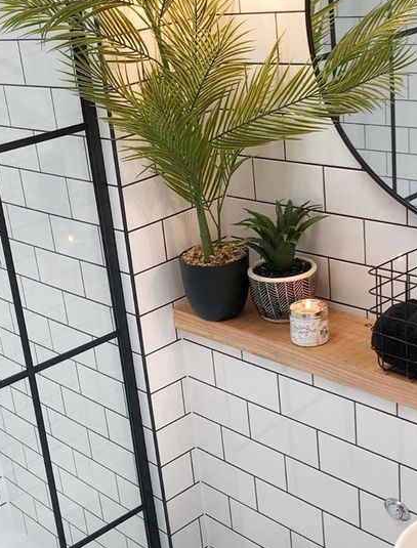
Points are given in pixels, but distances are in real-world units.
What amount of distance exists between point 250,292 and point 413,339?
1.63ft

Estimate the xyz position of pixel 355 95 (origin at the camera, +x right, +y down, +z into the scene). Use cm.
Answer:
(28, -34, 172)

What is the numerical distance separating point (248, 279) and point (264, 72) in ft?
1.66

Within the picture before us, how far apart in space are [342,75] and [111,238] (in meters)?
0.65

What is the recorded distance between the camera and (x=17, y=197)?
73.9 inches

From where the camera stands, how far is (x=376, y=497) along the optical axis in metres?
1.94

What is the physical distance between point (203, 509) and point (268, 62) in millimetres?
1257

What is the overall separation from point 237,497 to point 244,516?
0.18 ft

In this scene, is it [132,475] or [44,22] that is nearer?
[44,22]

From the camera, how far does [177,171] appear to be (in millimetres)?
1839

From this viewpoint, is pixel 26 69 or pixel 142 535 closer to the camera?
pixel 26 69

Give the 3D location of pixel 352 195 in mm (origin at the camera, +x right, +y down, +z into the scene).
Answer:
(308, -168, 1934)

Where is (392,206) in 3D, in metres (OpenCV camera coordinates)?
(0.38, -0.14, 1.87)

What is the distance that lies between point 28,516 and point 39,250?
0.63m

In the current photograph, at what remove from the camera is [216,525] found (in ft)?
7.89

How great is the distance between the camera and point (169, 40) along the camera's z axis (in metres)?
1.80

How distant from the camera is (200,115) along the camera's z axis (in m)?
1.79

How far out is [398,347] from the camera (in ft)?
5.65

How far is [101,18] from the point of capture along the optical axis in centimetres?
177

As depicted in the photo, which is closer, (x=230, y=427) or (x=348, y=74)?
(x=348, y=74)

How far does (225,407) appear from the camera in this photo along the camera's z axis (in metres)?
2.20
